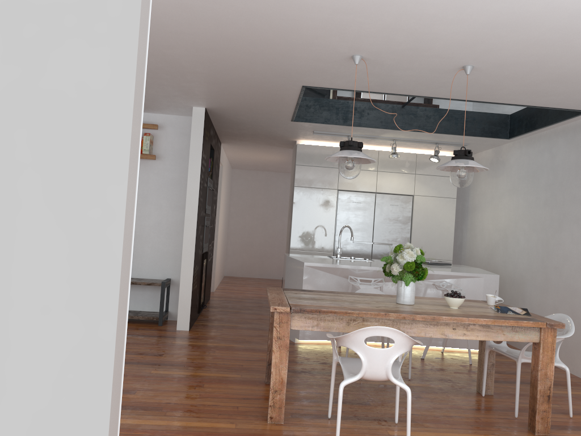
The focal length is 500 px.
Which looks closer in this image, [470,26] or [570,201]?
[470,26]

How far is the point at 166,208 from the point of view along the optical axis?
20.2ft

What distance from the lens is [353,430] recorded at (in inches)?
123

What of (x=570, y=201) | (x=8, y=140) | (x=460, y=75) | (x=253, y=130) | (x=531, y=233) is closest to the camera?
(x=8, y=140)

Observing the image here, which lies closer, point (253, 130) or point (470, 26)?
point (470, 26)

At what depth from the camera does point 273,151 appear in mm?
8648

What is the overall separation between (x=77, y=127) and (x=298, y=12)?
210 centimetres

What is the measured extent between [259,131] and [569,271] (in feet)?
13.4

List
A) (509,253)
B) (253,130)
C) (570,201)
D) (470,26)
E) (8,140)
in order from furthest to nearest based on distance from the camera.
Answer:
(253,130) → (509,253) → (570,201) → (470,26) → (8,140)

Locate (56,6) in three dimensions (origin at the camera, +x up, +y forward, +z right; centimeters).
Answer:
(52, 123, -57)

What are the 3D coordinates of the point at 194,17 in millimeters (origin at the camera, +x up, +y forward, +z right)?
(1264, 3180, -604)

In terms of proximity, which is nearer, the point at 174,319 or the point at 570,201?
the point at 570,201

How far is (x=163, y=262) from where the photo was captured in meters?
6.15

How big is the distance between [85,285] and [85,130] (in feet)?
1.25

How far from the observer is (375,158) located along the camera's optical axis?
288 inches

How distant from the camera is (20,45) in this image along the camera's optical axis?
1225 mm

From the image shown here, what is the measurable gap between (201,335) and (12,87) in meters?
4.49

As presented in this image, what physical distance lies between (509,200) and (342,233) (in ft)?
7.42

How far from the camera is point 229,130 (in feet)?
22.7

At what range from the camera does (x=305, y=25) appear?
318cm

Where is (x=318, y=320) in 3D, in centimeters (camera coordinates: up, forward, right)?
(-65, 318, 17)

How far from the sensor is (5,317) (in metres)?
1.21

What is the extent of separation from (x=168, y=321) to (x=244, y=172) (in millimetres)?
6165
